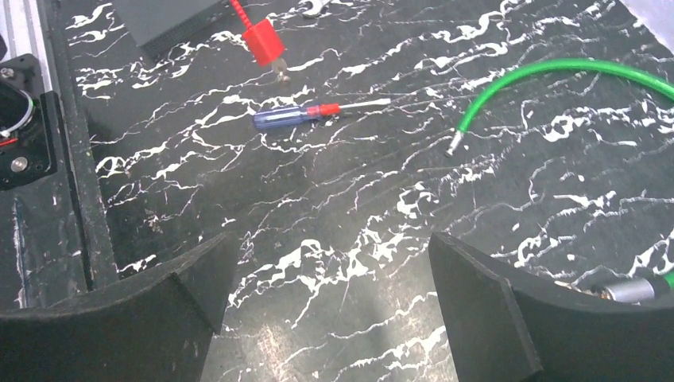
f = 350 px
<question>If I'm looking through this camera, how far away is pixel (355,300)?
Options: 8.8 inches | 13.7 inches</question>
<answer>13.7 inches</answer>
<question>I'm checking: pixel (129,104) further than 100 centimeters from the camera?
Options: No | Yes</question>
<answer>No</answer>
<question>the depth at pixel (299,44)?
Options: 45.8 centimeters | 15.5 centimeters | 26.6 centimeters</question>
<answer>45.8 centimeters</answer>
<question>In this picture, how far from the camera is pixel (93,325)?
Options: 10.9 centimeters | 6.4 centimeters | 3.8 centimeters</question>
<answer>6.4 centimeters</answer>
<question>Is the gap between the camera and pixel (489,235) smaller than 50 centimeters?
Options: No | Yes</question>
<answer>Yes</answer>
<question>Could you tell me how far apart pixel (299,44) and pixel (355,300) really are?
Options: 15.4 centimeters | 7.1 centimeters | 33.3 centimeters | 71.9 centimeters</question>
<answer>33.3 centimeters</answer>
